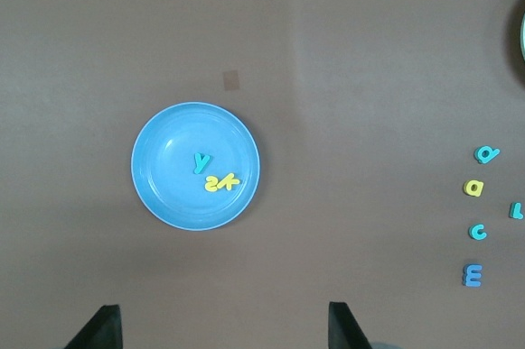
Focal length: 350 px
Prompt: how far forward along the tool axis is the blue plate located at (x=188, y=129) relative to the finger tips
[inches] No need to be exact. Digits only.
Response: 16

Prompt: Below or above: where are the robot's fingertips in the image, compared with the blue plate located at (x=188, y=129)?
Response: Below.

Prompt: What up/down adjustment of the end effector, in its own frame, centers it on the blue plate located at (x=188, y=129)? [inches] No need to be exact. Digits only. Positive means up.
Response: 4

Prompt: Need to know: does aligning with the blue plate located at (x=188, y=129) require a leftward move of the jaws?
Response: Yep.

